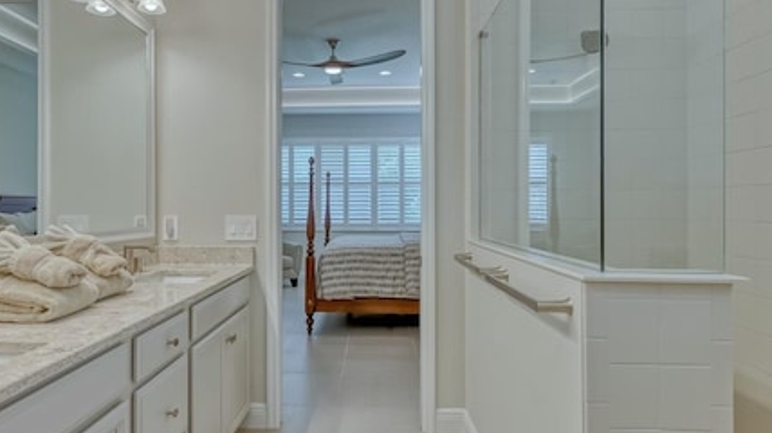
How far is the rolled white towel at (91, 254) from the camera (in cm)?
160.3
